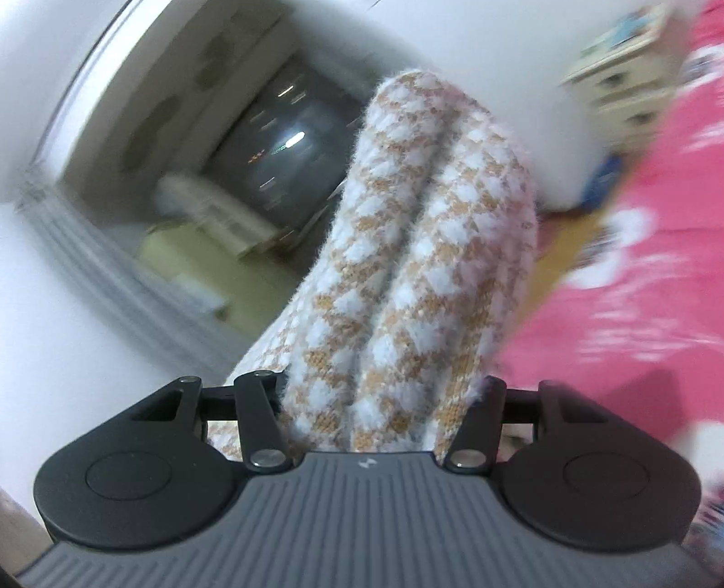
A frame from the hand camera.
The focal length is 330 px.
When the bright pink patterned bedspread at (635, 281) and the surface at (530, 76) are compared by distance to the camera, the closer is the bright pink patterned bedspread at (635, 281).
The estimated depth of the dark doorway at (280, 149) from the camera is 296 cm.
In camera coordinates, the surface at (433, 253) has a depth of 8 cm.
The straight-line distance between the bright pink patterned bedspread at (635, 281) and the dark doorway at (280, 149) is 314 cm.
Measured point to point, the surface at (530, 76) and the surface at (350, 99) are 200 cm apart.
The surface at (127, 39) lies at a distance from the surface at (433, 253) of about 222 cm.
